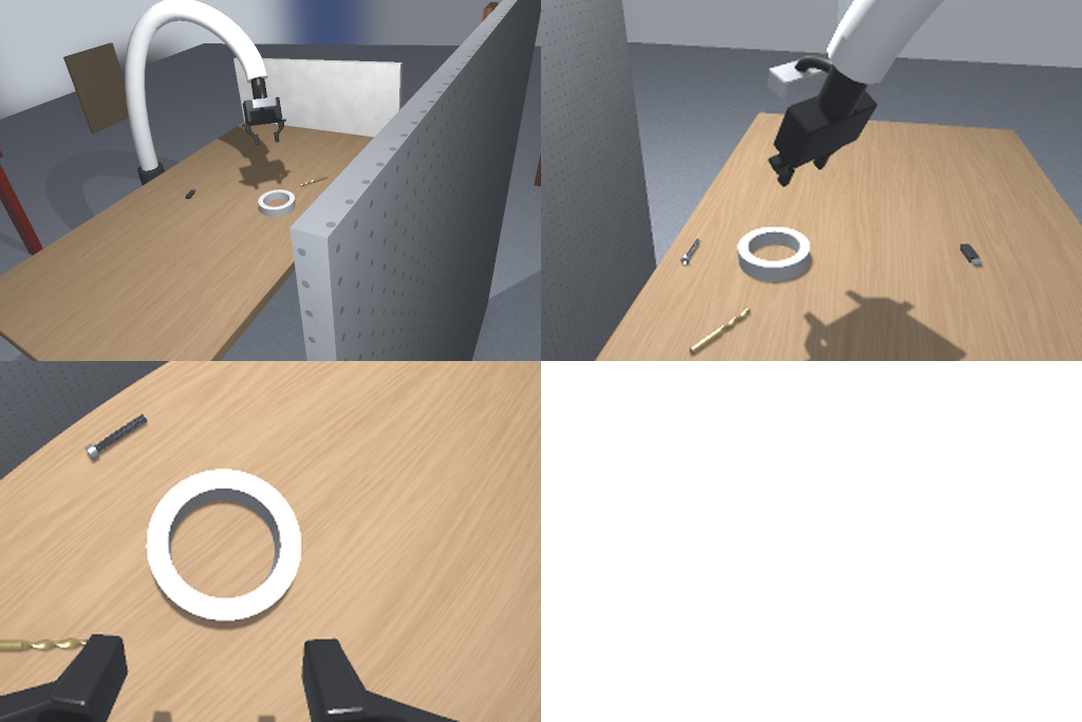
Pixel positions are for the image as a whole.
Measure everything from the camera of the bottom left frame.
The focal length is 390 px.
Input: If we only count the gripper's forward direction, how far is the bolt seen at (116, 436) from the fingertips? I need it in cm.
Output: That'd be 20.9 cm.
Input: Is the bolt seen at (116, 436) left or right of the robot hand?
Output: left
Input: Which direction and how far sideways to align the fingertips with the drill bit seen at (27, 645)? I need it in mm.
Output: Around 147 mm left.
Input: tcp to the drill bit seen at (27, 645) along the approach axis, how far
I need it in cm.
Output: 12.1 cm.
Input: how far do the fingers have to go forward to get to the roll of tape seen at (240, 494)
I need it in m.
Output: Looks like 0.184 m.
